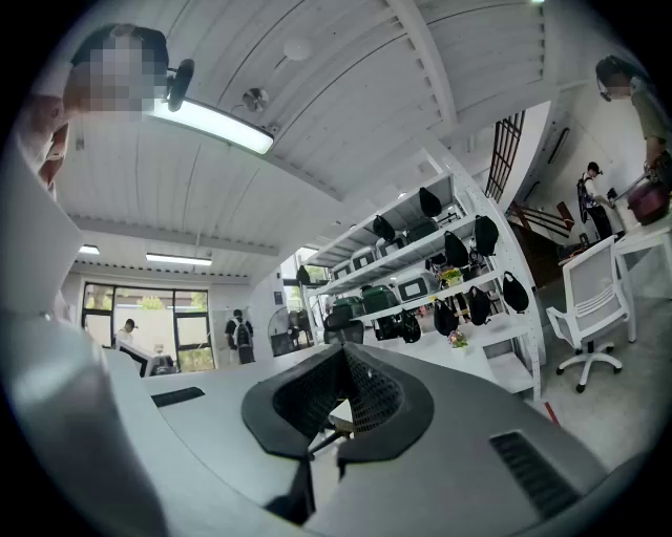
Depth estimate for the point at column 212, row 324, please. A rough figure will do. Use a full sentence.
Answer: Seen from the camera, the point at column 212, row 324 lies at a depth of 331 cm.
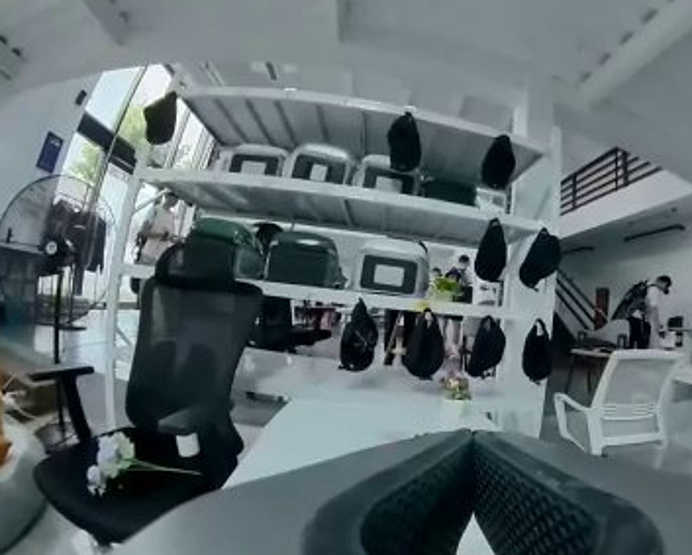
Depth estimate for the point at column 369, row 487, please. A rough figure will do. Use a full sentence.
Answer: Seen from the camera, the point at column 369, row 487 lies at a depth of 7 cm.
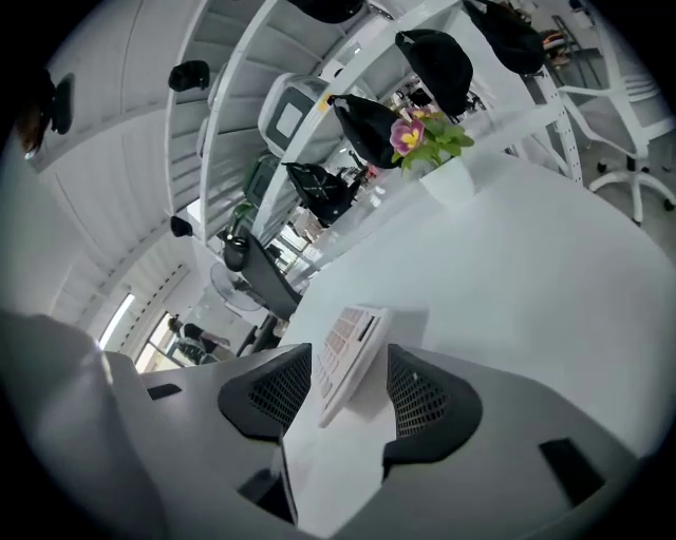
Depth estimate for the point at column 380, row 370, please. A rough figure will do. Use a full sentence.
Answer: Seen from the camera, the point at column 380, row 370 lies at a depth of 15 cm.
